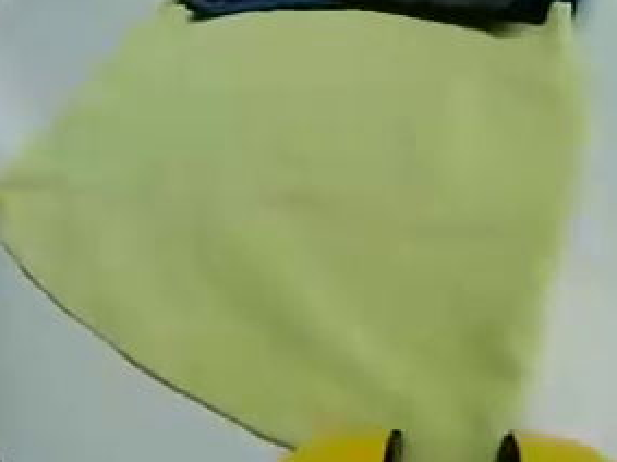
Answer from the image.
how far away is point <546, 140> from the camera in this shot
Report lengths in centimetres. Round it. Roughly 16 cm.
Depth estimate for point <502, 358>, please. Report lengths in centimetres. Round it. Roughly 12 cm.
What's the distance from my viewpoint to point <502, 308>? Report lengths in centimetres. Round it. Roughly 13 cm.
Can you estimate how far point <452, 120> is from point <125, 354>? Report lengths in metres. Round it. Roughly 0.16 m.
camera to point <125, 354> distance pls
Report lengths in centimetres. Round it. Roughly 17 cm.
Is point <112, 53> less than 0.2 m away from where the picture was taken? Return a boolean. False
